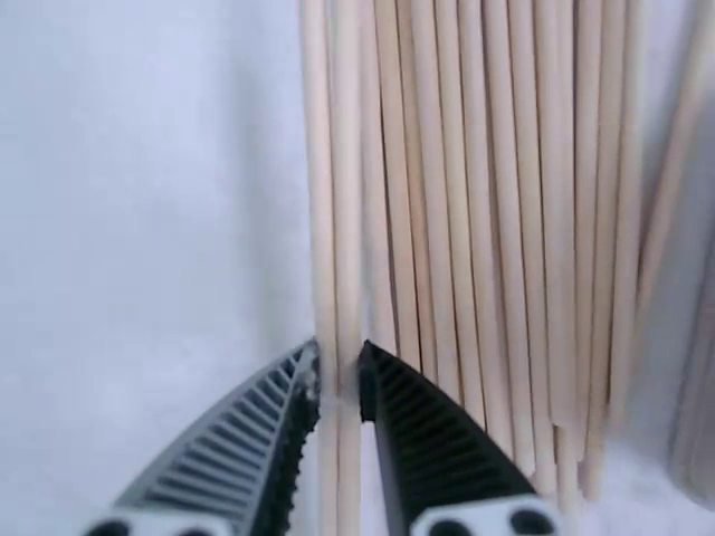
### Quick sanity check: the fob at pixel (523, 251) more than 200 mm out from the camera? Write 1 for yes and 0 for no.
No fob in view, so I can't say.

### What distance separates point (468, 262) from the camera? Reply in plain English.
Depth: 143 mm.

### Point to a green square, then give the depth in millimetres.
No green square in view, so I can't say.

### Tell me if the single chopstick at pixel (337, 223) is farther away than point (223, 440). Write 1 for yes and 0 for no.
1

